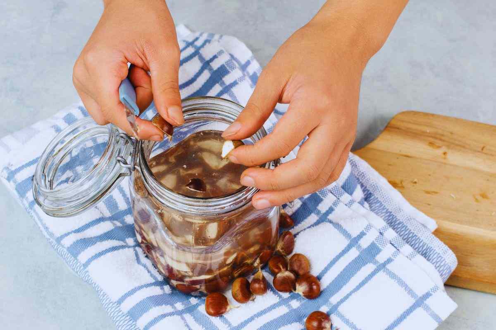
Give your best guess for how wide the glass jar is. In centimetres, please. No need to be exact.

13 cm, roughly.

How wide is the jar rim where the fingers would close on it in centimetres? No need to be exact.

9 cm

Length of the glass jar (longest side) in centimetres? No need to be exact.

Roughly 19 cm.

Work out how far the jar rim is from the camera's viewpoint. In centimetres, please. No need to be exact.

Roughly 55 cm from the viewpoint.

